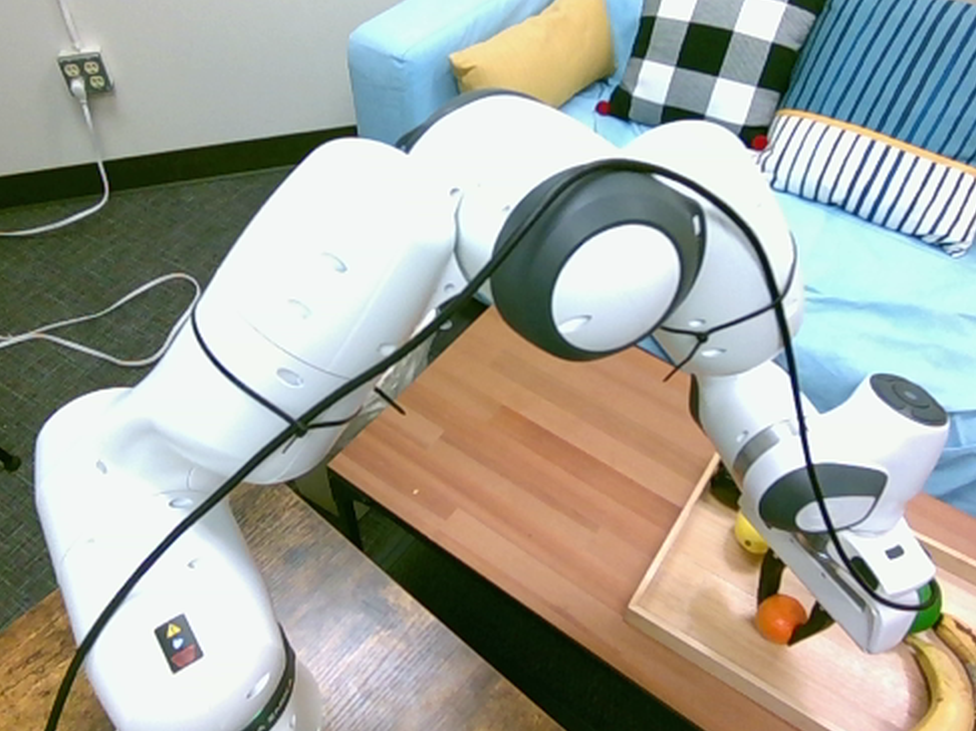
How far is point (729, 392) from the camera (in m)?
0.729
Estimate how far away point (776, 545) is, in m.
0.850
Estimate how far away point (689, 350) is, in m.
0.529
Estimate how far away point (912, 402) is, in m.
0.662
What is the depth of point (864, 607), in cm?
75.0
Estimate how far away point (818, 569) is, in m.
0.795
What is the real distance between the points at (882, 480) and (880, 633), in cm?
17.0
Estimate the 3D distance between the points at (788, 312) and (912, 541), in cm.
37.2
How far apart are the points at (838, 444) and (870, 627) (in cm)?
21.2
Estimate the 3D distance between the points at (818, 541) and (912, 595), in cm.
8.8
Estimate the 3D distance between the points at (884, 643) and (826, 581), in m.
0.073
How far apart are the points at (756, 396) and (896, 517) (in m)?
0.169
